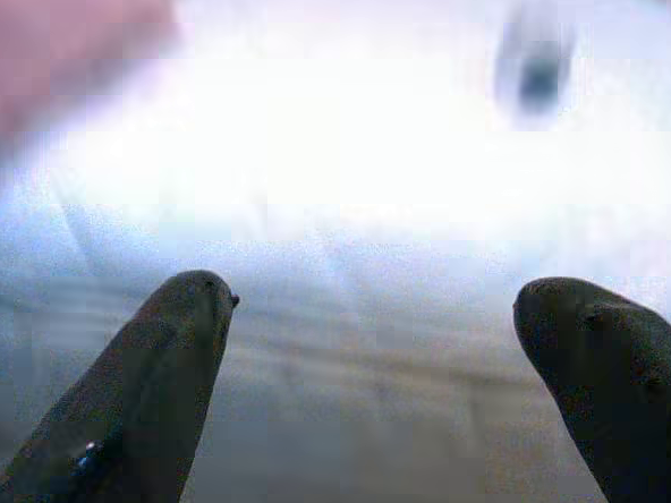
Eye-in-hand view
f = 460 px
Please tell me whether pixel [311, 271] or pixel [230, 312] is farther from the camera. pixel [311, 271]
Say the depth of pixel [424, 280]. (Unit: mm) 313
Find the depth of pixel [183, 448]. (Unit: mm) 74
